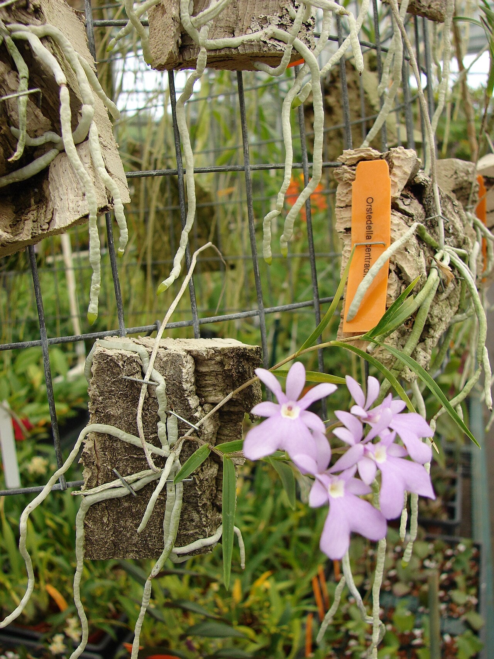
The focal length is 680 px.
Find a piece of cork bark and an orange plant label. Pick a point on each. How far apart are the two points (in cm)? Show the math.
Piece of cork bark: pixel (413, 251), depth ~ 25.2 cm
Orange plant label: pixel (369, 242), depth ~ 25.1 cm
Difference in the image plane ~ 1.7 cm
Depth difference = 25.2 - 25.1 = 0.1 cm
Straight-line distance = sqrt(difference in the image plane**2 + depth difference**2) = sqrt(1.7**2 + 0.1**2) = 1.7 cm
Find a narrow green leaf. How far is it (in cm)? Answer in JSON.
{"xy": [228, 516], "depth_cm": 20.4}
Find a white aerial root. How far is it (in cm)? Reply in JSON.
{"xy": [331, 610], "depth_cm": 23.1}
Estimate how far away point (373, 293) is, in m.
0.247
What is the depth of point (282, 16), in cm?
22.7
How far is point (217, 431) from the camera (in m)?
0.242
